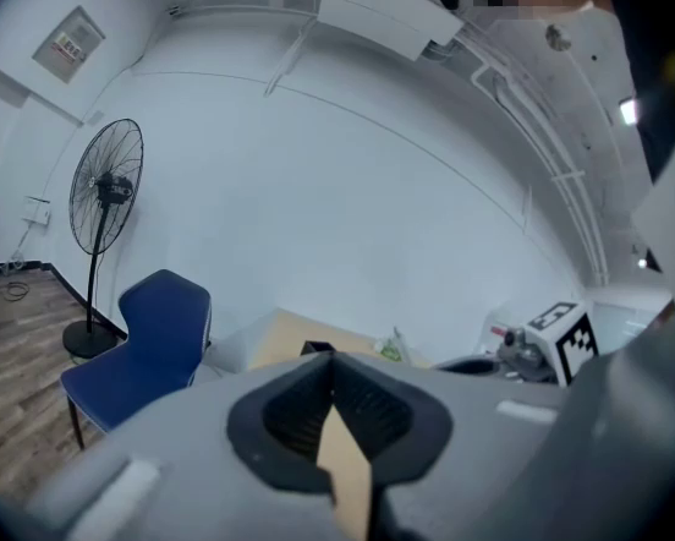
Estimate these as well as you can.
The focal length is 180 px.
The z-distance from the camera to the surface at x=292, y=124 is 974 mm.
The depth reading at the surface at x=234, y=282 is 985 mm.
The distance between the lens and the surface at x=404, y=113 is 1134 mm.
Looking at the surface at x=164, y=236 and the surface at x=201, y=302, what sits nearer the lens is the surface at x=201, y=302.
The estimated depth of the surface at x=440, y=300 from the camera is 1291 mm.
